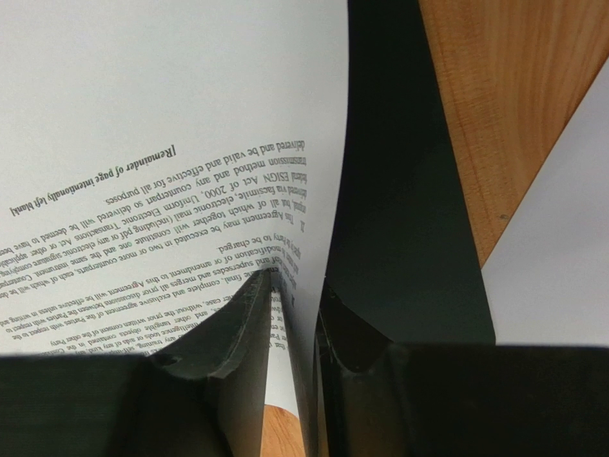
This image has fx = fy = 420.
### How far does the printed sheet at (122, 126) lie from the point of view of this shot?
(a) 6 cm (b) 1 cm (c) 3 cm (d) 12 cm
(d) 12 cm

### Would you say the folder at (403, 193) is less than 7 cm from the gripper's fingertips?
(a) No (b) Yes
(b) Yes

### State whether the printed sheet at (122, 126) appears left or right of the gripper.
(a) right (b) left
(b) left

